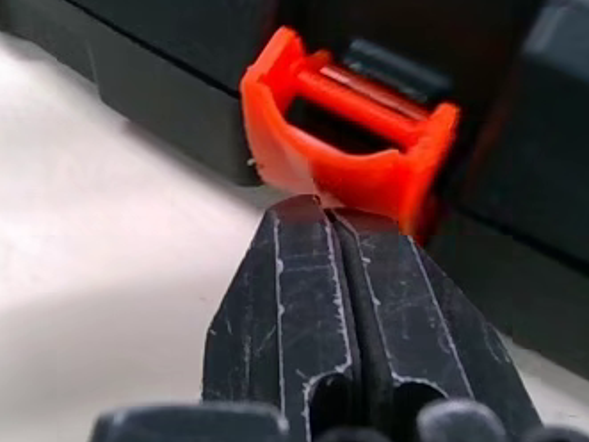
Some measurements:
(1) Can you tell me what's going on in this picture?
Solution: A scuffed black gripper is up against a bright orange-red latch on a dark case that rests on a pale surface.
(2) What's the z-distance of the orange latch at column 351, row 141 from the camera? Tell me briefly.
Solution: I'd say 4.0 in.
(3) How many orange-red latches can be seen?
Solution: Just one.
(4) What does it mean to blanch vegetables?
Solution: Boil briefly, then chill in ice water.
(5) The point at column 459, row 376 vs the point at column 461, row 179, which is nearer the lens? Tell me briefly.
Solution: That would be the point at column 459, row 376.
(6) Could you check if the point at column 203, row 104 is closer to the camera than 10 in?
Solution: Yes
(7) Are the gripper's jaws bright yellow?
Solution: No, they're black.
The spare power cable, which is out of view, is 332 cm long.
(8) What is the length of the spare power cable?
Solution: The spare power cable is 332 cm long.
